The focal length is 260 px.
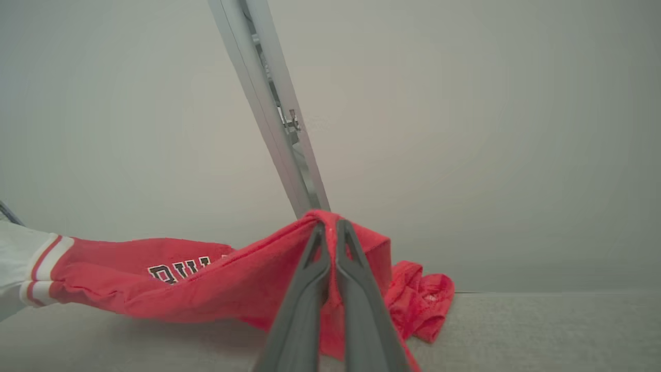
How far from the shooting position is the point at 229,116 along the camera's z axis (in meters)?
0.442

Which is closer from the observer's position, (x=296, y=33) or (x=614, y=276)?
(x=296, y=33)

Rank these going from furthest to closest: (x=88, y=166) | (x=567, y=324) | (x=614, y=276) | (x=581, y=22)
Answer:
(x=88, y=166) → (x=614, y=276) → (x=581, y=22) → (x=567, y=324)

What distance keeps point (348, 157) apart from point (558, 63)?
291 mm

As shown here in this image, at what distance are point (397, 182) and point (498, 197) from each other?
0.155 m

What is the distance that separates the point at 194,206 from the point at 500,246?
2.114ft

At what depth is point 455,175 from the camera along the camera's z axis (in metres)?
0.396

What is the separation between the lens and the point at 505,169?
368 mm

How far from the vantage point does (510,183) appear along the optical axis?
0.376 meters

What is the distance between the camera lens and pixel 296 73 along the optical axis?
37.8cm

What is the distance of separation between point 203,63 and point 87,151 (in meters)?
0.408

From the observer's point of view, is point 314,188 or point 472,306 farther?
point 314,188

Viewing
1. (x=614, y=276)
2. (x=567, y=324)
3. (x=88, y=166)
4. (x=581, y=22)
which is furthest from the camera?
(x=88, y=166)

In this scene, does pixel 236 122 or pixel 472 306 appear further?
pixel 236 122

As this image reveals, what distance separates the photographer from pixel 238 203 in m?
0.555

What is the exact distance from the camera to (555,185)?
35.8cm

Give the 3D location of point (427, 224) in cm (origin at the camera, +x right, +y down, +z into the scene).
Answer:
(17.8, 3.2, 46.3)

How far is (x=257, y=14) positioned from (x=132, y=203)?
1.824ft

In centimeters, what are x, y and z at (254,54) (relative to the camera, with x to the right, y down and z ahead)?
(-10.9, -22.4, 37.2)

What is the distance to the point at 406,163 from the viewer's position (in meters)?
0.409

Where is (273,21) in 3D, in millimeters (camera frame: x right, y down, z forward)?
(-75, -255, 346)

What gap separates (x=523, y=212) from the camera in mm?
395

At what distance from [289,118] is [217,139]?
15.6cm
